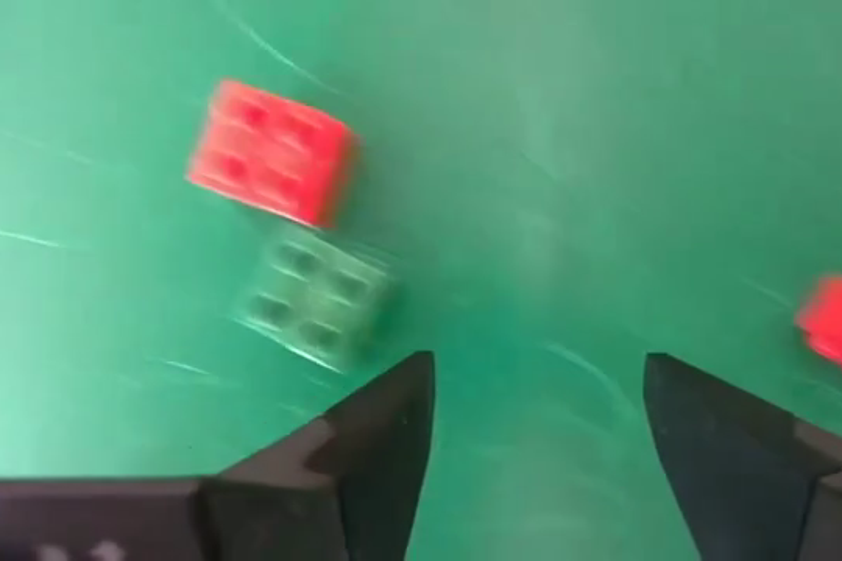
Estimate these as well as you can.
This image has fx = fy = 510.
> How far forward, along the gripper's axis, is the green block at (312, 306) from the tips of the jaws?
1.8 inches
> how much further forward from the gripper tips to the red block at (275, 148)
2.2 inches
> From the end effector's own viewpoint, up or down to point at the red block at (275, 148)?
up
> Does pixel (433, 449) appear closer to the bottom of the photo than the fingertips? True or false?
true
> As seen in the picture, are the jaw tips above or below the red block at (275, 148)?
below
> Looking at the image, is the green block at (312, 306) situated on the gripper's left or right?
left
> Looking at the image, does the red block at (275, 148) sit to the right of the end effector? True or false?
false
